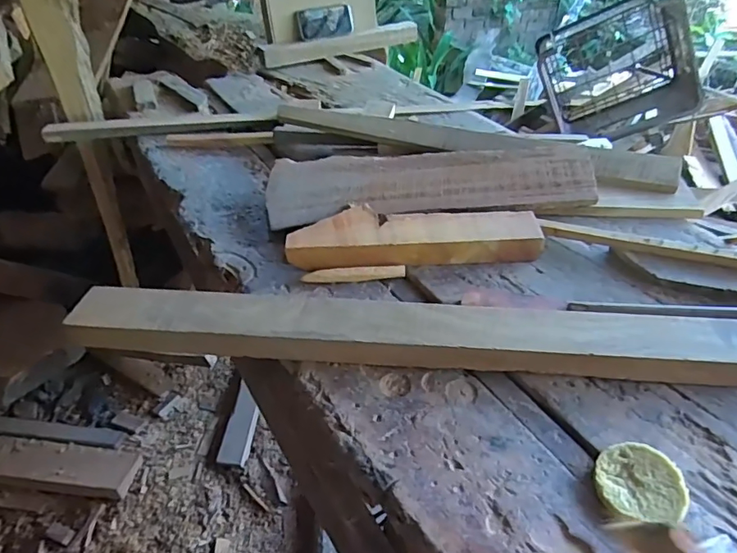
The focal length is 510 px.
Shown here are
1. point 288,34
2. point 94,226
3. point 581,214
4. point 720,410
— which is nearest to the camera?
point 720,410

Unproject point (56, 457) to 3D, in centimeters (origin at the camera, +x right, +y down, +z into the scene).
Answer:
(-72.6, 42.4, 124.4)

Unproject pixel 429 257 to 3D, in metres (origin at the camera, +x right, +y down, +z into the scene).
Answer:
(0.088, -0.027, 0.710)

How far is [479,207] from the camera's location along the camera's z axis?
774 mm

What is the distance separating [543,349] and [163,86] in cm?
112.3

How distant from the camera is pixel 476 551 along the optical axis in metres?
0.425

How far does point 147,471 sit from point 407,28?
133.1 centimetres

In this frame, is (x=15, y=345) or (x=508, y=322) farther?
(x=15, y=345)

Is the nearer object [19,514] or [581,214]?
[581,214]

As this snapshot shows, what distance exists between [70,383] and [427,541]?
1.301 metres

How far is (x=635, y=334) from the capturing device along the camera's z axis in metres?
0.550

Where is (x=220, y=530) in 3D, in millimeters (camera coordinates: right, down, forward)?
(-328, 566, 1159)

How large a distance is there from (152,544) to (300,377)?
82.6cm

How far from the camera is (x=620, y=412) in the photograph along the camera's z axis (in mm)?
529

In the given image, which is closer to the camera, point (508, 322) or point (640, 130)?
point (508, 322)

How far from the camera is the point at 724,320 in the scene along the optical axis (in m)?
0.563

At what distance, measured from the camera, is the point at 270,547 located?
1.129 m

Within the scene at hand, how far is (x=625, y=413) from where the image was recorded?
0.527 metres

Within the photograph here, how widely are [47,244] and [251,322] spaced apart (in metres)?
1.194

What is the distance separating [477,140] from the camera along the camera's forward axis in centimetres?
87.4

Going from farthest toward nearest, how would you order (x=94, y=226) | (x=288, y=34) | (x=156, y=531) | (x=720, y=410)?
(x=94, y=226), (x=288, y=34), (x=156, y=531), (x=720, y=410)

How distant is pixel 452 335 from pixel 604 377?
178 mm

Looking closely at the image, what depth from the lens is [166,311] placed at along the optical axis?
625mm
